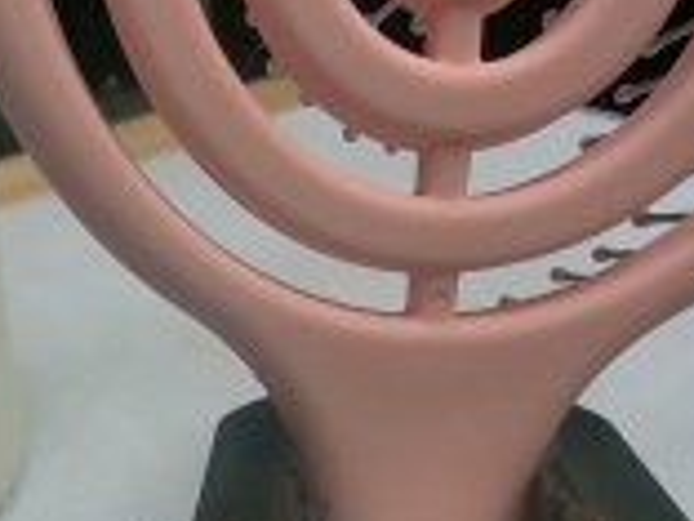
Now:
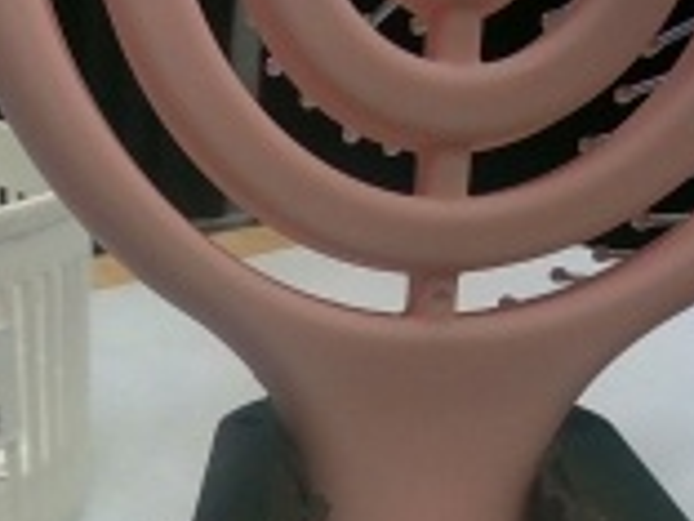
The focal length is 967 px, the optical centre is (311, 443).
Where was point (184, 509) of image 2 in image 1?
[129, 464]
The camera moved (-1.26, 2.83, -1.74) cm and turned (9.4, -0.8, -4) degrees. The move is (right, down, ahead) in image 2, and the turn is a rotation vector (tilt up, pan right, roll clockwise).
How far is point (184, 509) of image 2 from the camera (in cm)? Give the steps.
In image 1: (129, 464)
Lens distortion: small
Without the rotation = (129, 464) rotated by (-9.4, 0.8, 4) degrees = (134, 612)
Disparity in y = 612 - 509 = 103 px
Pixels from centre = 612 - 443 = 169 px
Depth = (focal length * move down - pixels from centre * move ahead) / disparity = (967 * 2.83 - 169 * (-1.74)) / 103 = (2736.61 - (-294.06)) / 103 = 3030.67 / 103 = 29.4 cm
